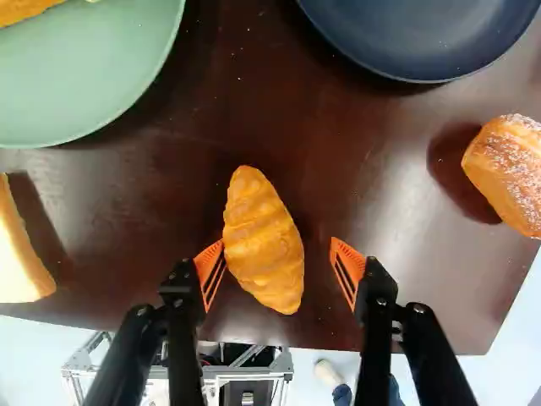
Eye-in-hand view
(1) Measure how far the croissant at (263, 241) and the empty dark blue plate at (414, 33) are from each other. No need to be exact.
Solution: Around 218 mm.
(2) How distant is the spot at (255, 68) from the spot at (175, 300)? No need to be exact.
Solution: Around 182 mm.
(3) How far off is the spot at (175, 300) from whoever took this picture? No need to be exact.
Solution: Around 116 mm.
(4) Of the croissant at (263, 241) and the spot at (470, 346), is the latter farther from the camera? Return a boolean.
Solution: True
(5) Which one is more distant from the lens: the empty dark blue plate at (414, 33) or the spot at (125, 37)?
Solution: The empty dark blue plate at (414, 33).
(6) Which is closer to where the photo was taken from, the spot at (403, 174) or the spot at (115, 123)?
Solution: The spot at (115, 123).
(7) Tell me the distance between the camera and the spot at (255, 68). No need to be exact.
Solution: Around 166 mm.
